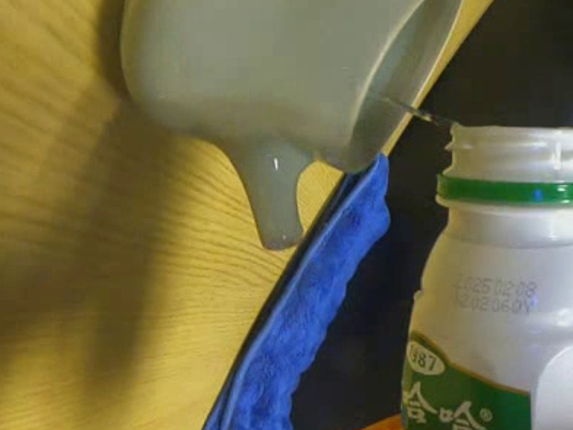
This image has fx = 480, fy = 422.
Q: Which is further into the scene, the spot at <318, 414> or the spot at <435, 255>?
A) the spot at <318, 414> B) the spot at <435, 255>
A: A
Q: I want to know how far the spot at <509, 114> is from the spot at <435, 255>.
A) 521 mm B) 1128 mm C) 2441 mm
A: A
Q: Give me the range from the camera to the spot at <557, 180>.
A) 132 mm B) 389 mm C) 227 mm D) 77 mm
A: D
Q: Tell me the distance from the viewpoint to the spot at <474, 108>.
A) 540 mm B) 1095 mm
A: A
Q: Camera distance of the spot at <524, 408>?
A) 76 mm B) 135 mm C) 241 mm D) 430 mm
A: A
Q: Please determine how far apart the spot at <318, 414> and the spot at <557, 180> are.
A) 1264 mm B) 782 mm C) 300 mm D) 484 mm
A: D
